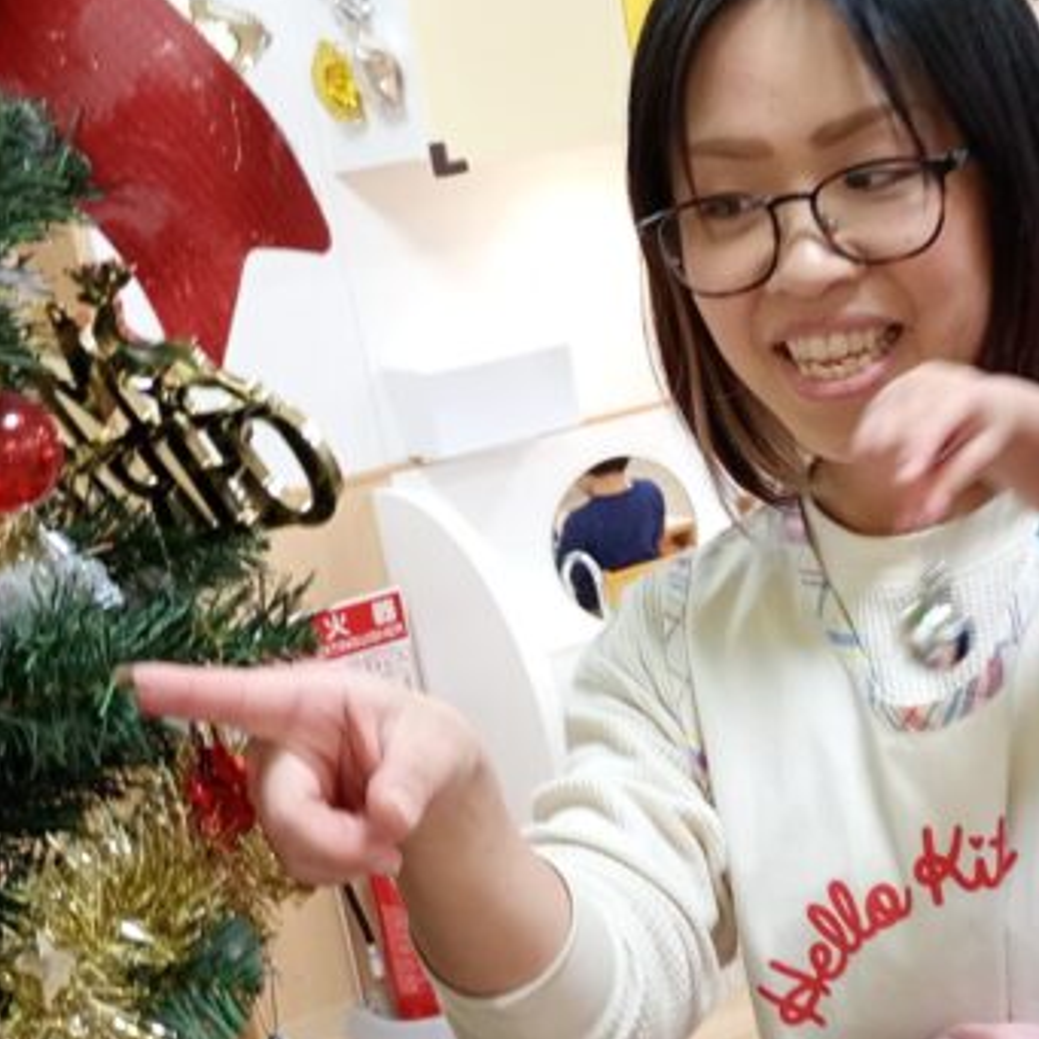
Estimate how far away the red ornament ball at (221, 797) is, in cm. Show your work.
Opposite edges: (207, 738), (230, 843)
Physical size ≈ 4.3 cm
Size in pixels = √((230 - 207)² + (843 - 738)²) = 107 px
Focal length ≈ 2240 px
Depth = focal length × physical size / size in pixels = 2240 × 4.3 / 107 = 90.0 cm
